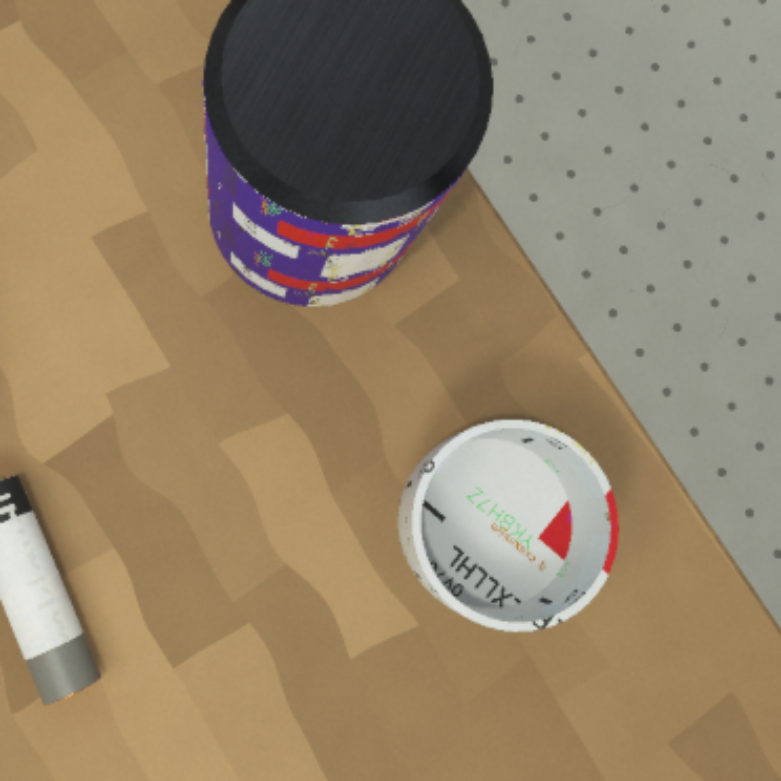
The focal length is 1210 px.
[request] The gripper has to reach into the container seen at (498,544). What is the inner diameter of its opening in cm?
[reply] 5.4
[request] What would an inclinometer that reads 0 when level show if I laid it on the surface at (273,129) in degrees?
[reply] 0
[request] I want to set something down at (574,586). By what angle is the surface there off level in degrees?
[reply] 88
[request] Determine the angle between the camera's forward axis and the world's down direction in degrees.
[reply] 10
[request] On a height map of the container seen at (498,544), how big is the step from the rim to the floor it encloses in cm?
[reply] 3.4
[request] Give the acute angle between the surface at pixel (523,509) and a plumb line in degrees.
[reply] 90
